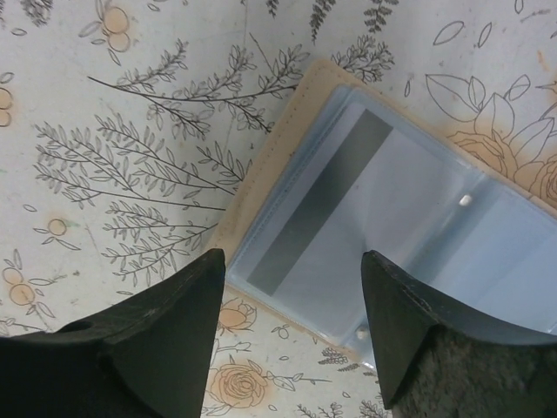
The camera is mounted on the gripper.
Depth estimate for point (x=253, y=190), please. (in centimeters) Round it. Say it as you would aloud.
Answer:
Fifteen centimetres.
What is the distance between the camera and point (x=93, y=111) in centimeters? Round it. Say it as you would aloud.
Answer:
Sixteen centimetres.
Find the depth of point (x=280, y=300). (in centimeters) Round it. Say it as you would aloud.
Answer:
Sixteen centimetres.
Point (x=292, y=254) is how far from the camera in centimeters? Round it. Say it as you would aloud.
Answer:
Sixteen centimetres.
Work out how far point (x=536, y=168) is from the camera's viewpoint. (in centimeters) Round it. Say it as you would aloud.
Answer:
Fifteen centimetres.
